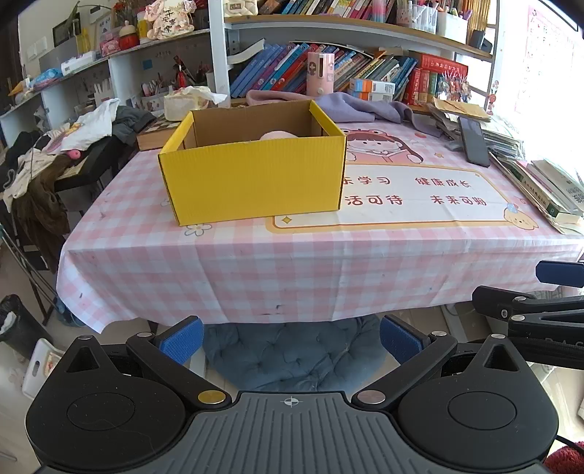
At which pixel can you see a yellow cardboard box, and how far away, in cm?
[252,178], 33.6 cm

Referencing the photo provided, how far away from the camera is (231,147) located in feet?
0.989

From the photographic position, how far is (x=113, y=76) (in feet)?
2.123

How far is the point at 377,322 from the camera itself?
101.0 cm

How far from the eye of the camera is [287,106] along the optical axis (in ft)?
1.512

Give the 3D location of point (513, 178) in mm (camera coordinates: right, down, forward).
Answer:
(560, -187, 502)

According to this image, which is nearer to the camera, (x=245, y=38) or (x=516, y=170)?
(x=516, y=170)

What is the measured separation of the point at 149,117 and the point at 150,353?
2.894ft

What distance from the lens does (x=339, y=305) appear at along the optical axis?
1.466 feet

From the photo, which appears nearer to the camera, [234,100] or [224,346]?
[234,100]

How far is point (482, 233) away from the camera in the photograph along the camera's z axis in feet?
1.203

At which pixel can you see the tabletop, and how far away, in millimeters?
[329,262], 371 millimeters

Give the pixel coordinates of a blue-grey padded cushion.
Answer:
[292,353]

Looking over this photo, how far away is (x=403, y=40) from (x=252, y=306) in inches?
42.17

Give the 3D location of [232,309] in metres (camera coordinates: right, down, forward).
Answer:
(-0.104, 0.100, 0.453)

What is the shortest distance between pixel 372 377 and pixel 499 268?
61.9cm

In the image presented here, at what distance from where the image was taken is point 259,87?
0.775 meters

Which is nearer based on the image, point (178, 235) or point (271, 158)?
point (271, 158)

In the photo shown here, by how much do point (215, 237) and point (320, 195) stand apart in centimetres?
15.4

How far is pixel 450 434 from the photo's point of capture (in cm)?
4.1
